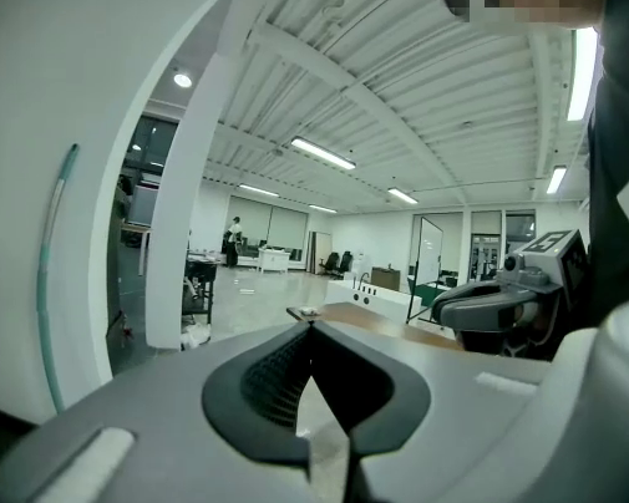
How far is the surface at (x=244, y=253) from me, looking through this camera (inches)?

222.0 inches

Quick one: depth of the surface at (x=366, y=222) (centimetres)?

589.6 centimetres

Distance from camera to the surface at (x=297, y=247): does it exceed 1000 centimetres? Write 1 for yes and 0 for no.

0

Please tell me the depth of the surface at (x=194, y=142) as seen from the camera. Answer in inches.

40.9 inches

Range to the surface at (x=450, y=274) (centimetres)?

457.3 centimetres

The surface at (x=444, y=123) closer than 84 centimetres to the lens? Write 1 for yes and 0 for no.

0

